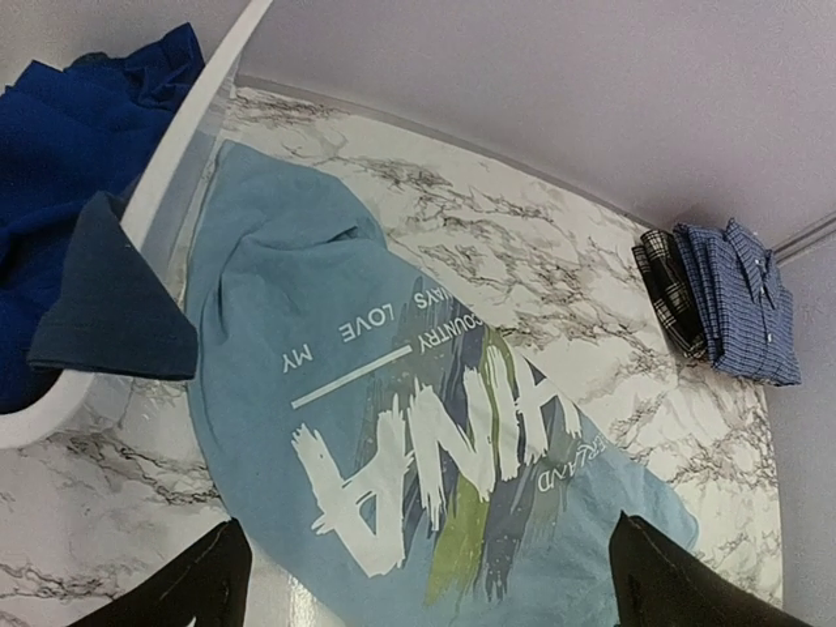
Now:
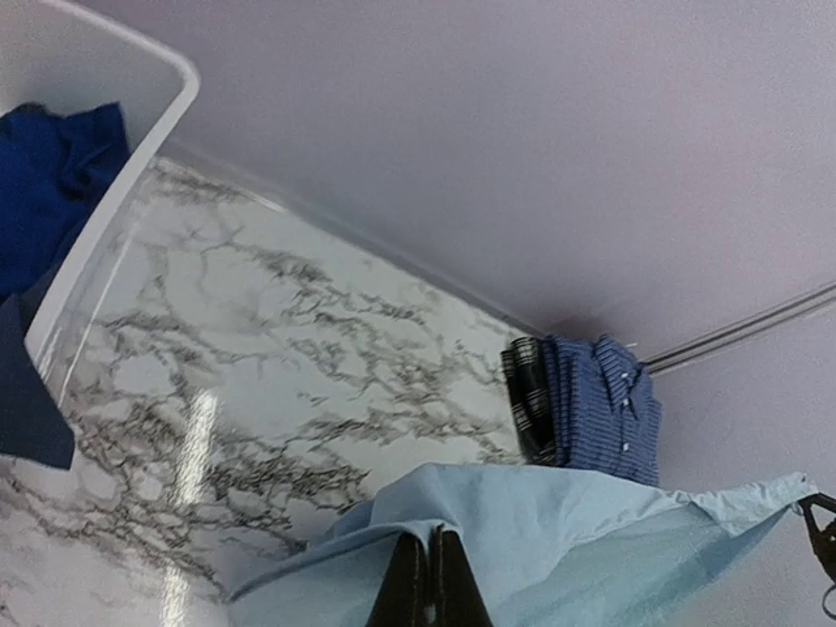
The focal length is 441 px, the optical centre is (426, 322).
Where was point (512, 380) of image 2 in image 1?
[648, 276]
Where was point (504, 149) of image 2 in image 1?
[608, 20]
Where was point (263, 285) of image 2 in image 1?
[380, 194]
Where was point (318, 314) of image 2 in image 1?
[445, 218]
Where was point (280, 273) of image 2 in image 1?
[396, 181]
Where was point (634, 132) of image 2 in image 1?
out of view
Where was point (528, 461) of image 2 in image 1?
[678, 360]
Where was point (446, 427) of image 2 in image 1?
[596, 328]
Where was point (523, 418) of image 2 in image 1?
[666, 315]
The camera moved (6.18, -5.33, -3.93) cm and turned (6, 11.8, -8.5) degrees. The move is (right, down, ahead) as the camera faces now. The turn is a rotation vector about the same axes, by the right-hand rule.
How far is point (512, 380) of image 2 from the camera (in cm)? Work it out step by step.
Match in image 1: (648, 276)
Lens distortion: too large to triangulate
Depth by eye: about 65.9 cm
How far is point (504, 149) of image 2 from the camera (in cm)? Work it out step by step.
Match in image 1: (608, 20)
Lens distortion: too large to triangulate
Depth by eye: about 45.2 cm
